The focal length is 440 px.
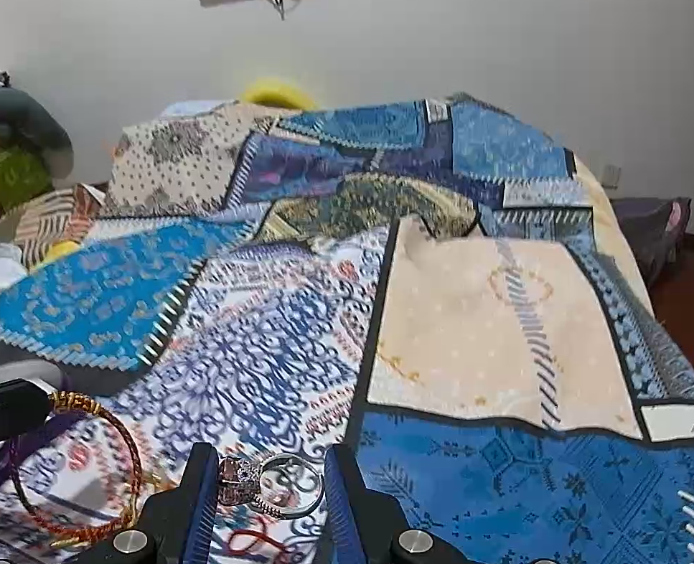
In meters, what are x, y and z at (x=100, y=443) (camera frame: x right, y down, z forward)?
(-0.123, 0.080, 0.188)

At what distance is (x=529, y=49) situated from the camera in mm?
1258

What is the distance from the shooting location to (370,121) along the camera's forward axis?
31.70 inches

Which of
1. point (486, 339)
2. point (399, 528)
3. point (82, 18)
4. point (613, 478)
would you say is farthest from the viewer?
point (82, 18)

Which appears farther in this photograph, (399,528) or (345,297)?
(345,297)

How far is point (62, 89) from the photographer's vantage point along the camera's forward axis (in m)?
1.383

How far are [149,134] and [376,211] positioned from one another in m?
0.432

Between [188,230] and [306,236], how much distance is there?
141mm

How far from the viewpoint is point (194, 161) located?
0.642m

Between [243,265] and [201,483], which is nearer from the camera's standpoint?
[201,483]

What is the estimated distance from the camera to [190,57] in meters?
1.348

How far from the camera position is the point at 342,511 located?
91 mm

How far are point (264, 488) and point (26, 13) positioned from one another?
194.0 cm

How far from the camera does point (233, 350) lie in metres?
0.232

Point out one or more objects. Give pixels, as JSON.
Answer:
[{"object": "silver rings", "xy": [273, 480]}, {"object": "red-and-gold bangle", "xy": [77, 471]}]

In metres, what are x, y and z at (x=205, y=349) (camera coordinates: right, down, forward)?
(-0.078, 0.037, 0.234)

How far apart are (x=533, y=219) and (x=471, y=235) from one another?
0.487ft

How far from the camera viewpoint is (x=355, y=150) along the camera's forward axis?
0.730 metres
